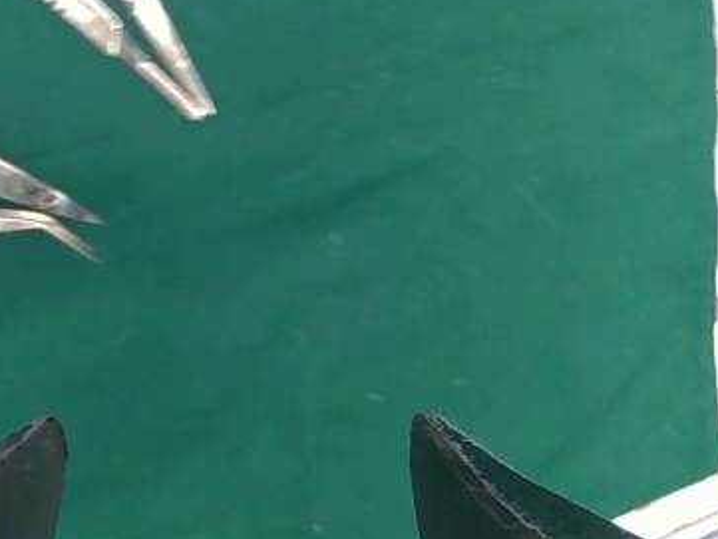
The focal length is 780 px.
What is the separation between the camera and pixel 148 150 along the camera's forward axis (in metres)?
0.222

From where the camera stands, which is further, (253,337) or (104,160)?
(253,337)

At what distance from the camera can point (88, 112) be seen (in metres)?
0.212

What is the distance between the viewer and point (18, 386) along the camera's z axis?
222 mm

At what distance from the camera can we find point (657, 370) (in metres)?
0.336

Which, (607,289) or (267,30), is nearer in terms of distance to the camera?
(267,30)

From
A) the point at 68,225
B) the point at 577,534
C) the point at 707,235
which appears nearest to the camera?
the point at 577,534

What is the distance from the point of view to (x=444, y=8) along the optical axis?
0.826 feet

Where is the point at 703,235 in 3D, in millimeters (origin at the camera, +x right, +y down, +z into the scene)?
(138, -13, 327)

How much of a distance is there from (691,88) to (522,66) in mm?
77

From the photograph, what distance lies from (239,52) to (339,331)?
97 mm

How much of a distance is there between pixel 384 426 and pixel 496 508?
0.186m

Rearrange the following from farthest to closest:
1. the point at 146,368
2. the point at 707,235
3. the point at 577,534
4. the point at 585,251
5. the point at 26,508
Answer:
the point at 707,235 > the point at 585,251 > the point at 146,368 > the point at 26,508 > the point at 577,534

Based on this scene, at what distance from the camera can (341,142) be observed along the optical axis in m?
0.248

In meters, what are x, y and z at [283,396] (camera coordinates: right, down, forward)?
(-0.026, 0.043, 0.262)

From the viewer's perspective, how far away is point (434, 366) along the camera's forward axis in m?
0.286

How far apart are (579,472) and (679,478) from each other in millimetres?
60

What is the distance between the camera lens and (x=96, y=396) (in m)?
0.233

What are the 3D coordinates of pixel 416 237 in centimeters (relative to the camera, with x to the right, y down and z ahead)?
(1.9, -1.1, 26.9)

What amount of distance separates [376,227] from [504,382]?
0.283 feet

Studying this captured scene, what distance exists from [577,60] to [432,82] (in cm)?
5.8

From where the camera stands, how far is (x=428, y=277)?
0.901 ft

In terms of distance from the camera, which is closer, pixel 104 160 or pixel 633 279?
pixel 104 160
